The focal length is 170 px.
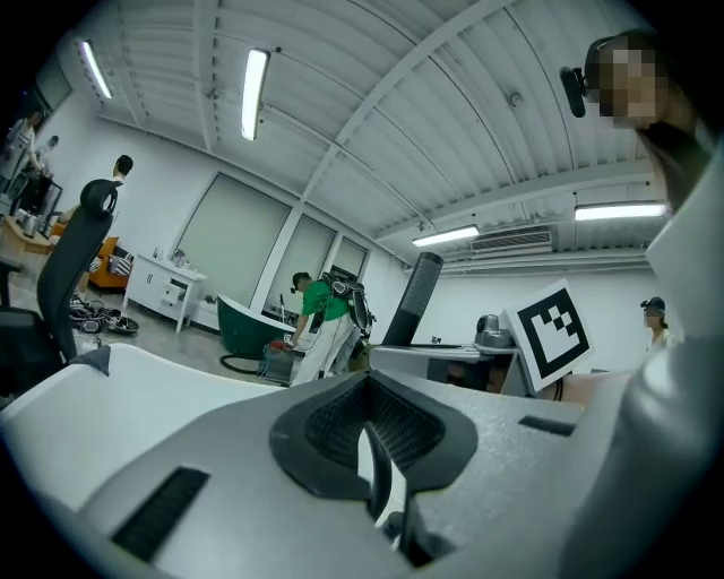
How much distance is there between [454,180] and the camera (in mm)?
1797

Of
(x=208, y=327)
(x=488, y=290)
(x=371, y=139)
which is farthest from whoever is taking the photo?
(x=488, y=290)

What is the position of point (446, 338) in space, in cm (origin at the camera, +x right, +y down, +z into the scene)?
(171.3, 104.4, 325.8)

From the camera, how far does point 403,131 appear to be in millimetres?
1408

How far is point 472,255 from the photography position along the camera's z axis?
2.972 m

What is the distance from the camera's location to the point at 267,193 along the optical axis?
2681mm

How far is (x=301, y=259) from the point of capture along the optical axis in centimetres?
315.8

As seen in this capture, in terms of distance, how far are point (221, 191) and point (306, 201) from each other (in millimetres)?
1602

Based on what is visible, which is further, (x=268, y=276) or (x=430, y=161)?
(x=268, y=276)

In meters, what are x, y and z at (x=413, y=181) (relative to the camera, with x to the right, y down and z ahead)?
(0.681, -1.464, 2.059)

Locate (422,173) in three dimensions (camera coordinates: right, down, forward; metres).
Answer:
(0.755, -1.477, 1.883)

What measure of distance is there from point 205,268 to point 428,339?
4.530m

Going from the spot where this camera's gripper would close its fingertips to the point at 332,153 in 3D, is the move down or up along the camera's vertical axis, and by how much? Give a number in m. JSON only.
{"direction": "up", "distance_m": 1.766}

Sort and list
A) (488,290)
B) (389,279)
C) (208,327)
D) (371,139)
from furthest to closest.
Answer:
1. (389,279)
2. (488,290)
3. (208,327)
4. (371,139)

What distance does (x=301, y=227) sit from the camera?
3145 mm

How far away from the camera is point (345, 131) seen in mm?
1443

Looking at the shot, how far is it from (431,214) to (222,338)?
3644 millimetres

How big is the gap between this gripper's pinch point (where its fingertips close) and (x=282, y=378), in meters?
2.154

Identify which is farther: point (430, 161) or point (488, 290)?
point (488, 290)

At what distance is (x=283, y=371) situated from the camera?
5.719ft

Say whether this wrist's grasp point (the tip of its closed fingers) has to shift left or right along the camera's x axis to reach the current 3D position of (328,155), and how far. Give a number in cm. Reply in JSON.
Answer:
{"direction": "left", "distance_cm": 45.6}

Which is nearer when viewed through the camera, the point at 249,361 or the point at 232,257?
the point at 249,361

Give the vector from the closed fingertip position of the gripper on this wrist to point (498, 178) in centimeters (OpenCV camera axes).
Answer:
(157.5, -135.4, 137.4)

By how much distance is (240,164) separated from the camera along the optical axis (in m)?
2.150

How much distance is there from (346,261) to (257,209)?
2.054 metres

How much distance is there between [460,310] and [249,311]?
385.5cm

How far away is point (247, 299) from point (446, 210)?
3.540 metres
